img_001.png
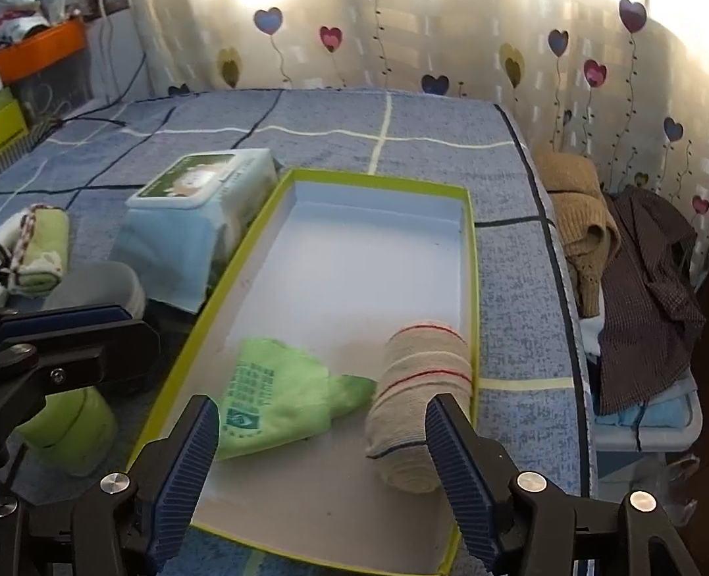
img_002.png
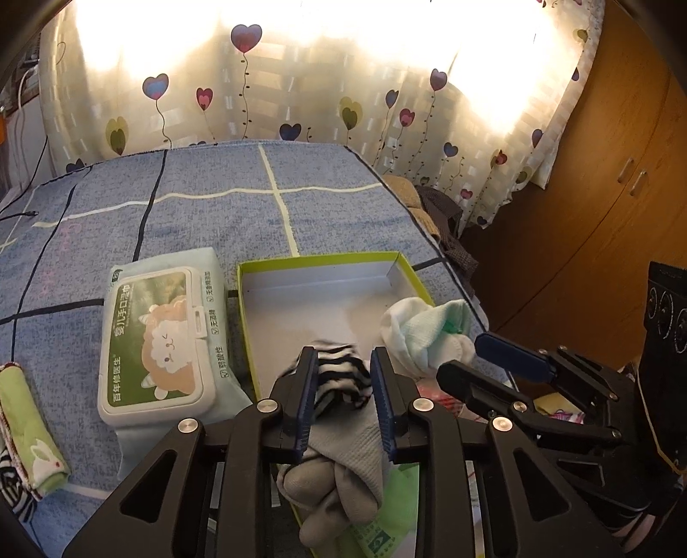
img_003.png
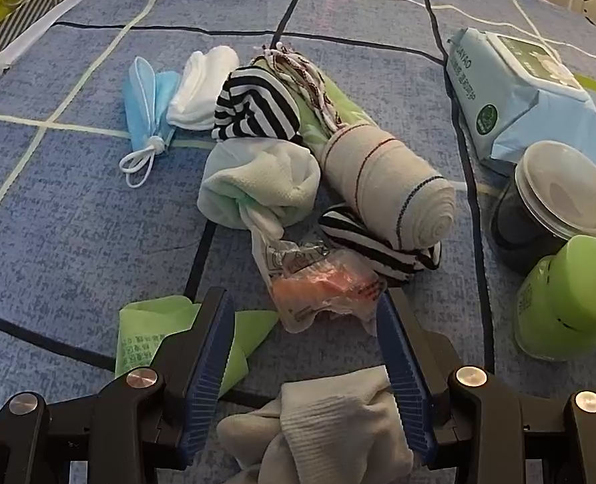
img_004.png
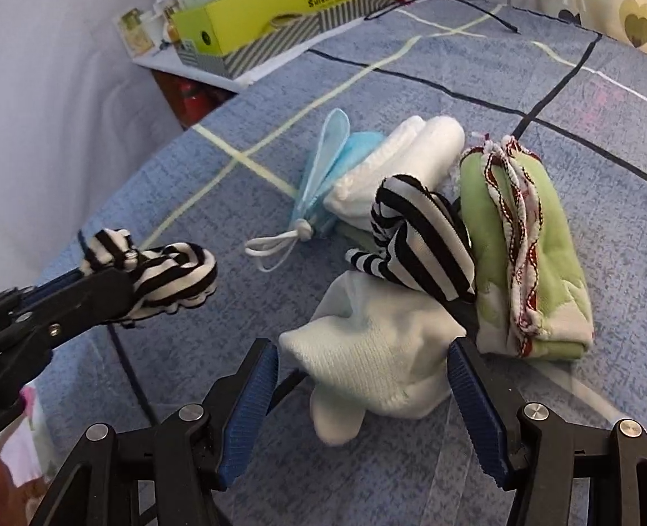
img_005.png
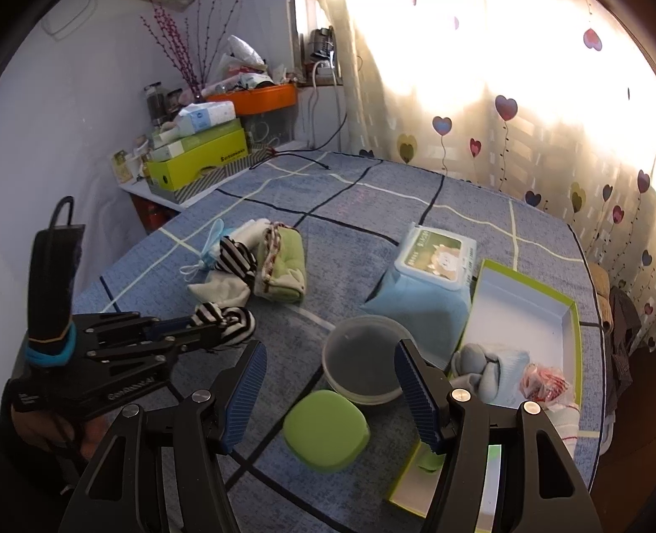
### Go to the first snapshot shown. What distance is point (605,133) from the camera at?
617 millimeters

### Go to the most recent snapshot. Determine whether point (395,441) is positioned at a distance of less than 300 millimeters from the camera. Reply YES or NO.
YES

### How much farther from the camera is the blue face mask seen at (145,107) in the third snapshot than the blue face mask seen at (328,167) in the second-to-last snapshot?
61 millimeters

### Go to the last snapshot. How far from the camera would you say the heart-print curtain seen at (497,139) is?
480 millimeters

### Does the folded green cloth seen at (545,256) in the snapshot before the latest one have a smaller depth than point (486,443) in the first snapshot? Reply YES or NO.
NO

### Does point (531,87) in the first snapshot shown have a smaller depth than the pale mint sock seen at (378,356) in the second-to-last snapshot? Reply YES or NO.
NO

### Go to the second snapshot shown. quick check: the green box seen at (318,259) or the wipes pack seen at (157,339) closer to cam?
the wipes pack

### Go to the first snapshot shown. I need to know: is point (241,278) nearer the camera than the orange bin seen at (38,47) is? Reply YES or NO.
YES

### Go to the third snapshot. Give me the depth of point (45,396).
172 millimeters

